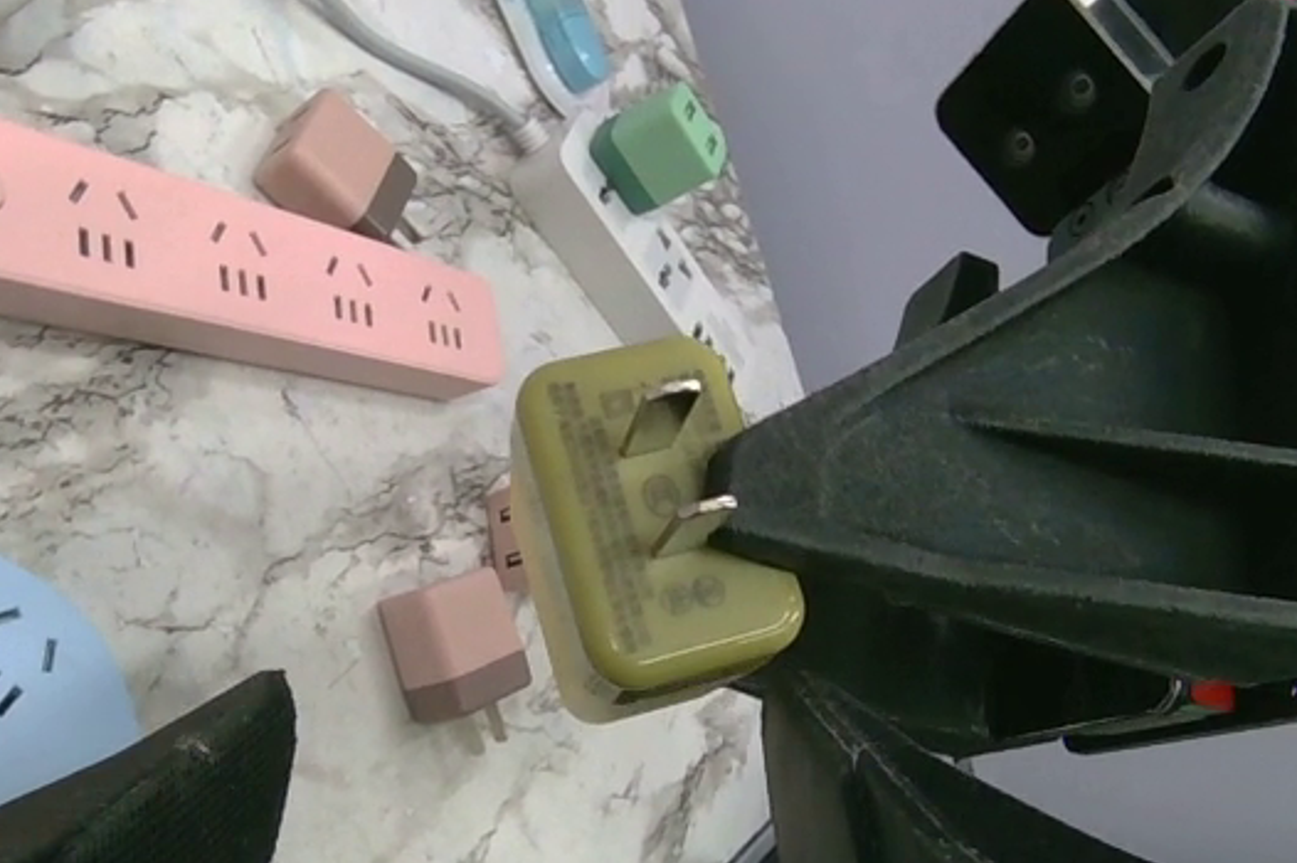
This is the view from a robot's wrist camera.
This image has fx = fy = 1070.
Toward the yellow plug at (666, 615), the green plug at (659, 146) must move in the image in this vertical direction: down.
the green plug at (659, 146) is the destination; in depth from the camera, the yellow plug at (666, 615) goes farther
